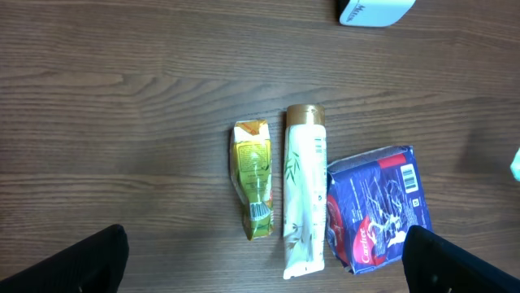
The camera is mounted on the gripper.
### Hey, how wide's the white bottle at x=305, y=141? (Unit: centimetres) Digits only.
5.2

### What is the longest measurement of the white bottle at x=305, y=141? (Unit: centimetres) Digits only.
19.5

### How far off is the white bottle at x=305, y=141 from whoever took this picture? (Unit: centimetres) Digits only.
30.7

